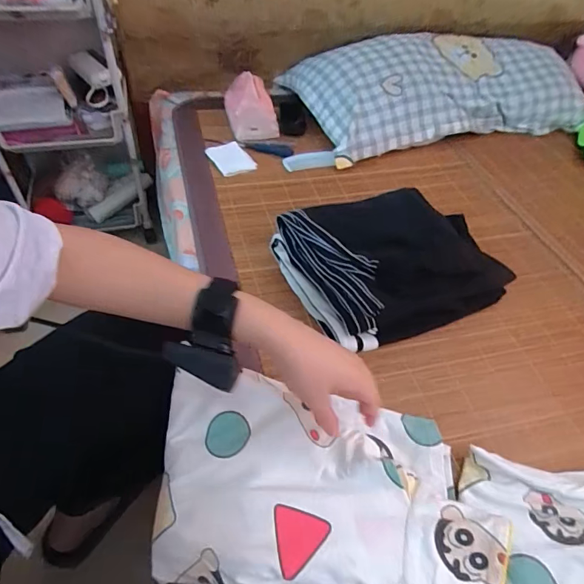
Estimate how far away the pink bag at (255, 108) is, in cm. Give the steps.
Edges: (240, 74), (258, 142)
True span ~ 14.7 cm
Span in the image = sqrt((258 - 240)**2 + (142 - 74)**2) = 70 px
Focal length ~ 410 px
Distance = focal length * true span / span in the image = 410 * 14.7 / 70 = 86.1 cm
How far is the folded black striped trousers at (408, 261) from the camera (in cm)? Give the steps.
Edges: (270, 244), (515, 278)
True span ~ 36.1 cm
Span in the image = sqrt((515 - 270)**2 + (278 - 244)**2) = 247 px
Distance = focal length * true span / span in the image = 410 * 36.1 / 247 = 59.9 cm
